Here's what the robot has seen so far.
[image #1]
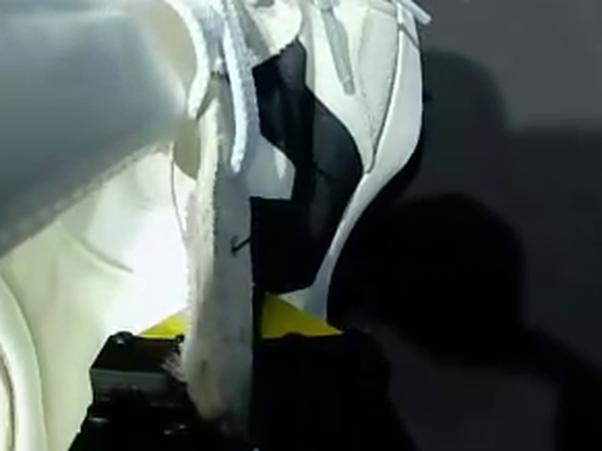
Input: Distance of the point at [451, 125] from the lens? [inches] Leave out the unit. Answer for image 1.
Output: 7.2
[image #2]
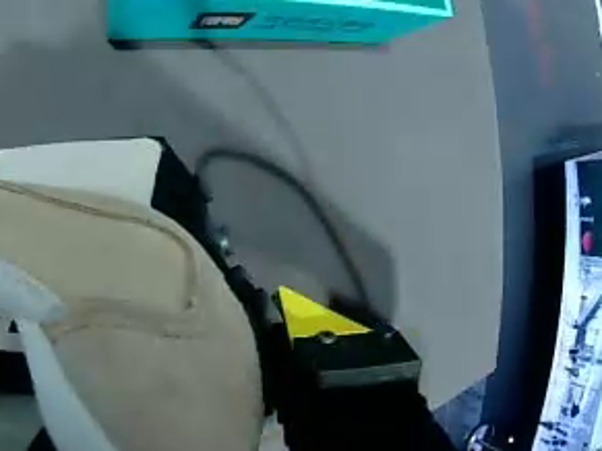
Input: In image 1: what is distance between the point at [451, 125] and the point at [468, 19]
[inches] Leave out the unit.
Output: 2.0
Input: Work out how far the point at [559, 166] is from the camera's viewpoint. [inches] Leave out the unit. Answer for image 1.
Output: 6.7
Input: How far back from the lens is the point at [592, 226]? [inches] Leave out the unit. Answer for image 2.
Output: 71.3
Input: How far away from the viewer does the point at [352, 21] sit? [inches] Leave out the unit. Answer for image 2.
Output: 17.2
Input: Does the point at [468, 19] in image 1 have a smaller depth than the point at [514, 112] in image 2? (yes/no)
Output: yes
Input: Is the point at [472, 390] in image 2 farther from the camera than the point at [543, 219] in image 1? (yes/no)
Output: yes
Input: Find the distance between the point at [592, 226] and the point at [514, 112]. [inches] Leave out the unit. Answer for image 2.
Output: 27.8
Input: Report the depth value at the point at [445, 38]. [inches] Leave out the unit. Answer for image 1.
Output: 7.2
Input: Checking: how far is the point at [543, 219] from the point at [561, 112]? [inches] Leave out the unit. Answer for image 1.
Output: 1.9
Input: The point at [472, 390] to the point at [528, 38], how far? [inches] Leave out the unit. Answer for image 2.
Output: 73.6
